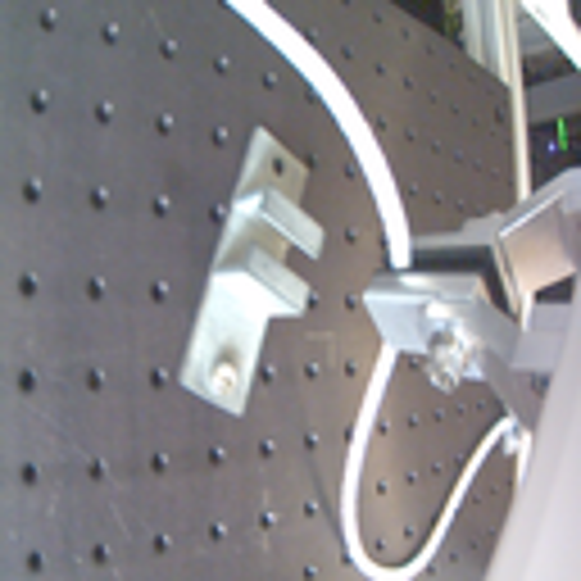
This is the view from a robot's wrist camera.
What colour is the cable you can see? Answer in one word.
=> White
Report the depth value at the spot at pixel (383,492). [centimeters] Roughly is fine.
=> Roughly 26 centimetres from the viewpoint.
What's the camera's distance to the spot at pixel (279,292)? [centimeters] Roughly is fine.
=> Looks like 18 centimetres.
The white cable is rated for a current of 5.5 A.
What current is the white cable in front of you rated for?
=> The white cable is rated for 5.5 A.
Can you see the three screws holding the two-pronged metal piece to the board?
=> No, only one screw is visible in it.
what is distance of the metal bracket at (256,270) to the camera
[centimeters] Roughly is fine.
=> It's about 18 centimetres away.
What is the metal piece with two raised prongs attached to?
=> It is mounted on the dark board with rows of holes.
Find the distance between the spot at pixel (29,179) and the camera. [centimeters] Roughly is fine.
=> Around 16 centimetres.
